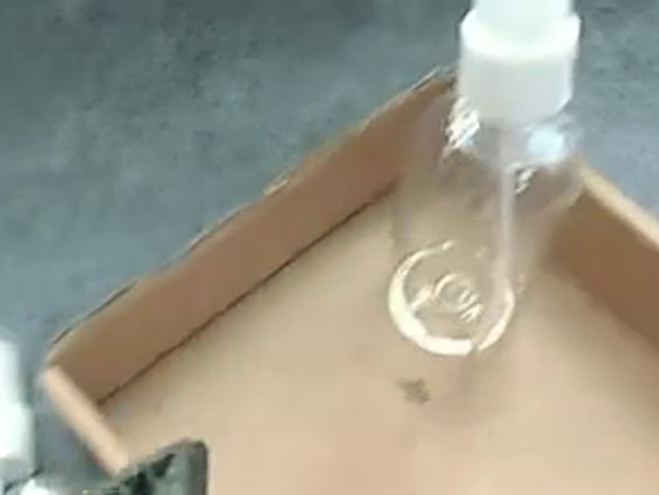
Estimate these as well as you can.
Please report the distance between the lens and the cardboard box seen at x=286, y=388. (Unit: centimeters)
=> 30.0 cm
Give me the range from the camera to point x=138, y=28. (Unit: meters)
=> 0.366 m
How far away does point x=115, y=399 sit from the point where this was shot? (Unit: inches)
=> 11.6 in
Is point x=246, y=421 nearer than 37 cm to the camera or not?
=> yep
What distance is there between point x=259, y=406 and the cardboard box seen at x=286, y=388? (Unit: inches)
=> 0.4 in
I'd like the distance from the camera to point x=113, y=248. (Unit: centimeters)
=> 32.2 cm
